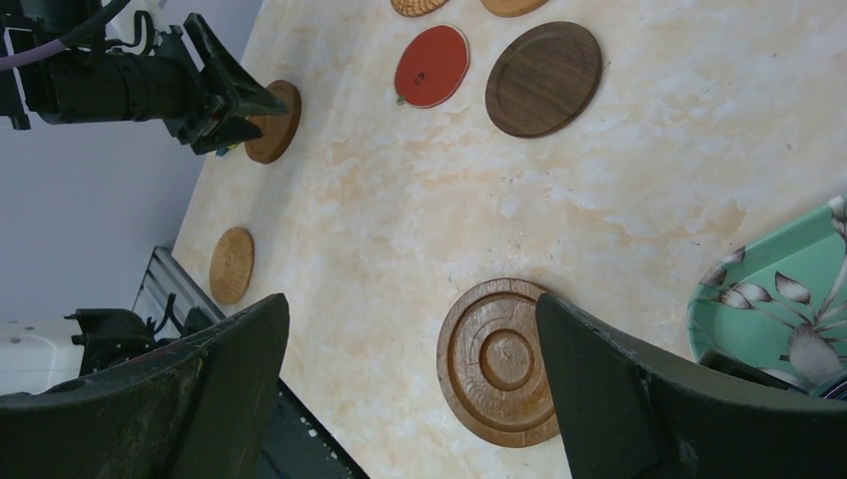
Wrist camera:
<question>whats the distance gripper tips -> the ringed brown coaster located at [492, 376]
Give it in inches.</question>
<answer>6.8</answer>
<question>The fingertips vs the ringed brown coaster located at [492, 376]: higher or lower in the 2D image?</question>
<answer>higher</answer>
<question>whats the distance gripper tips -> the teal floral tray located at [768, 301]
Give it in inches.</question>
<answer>7.4</answer>
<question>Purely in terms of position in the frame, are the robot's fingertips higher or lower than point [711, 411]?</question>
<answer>higher</answer>
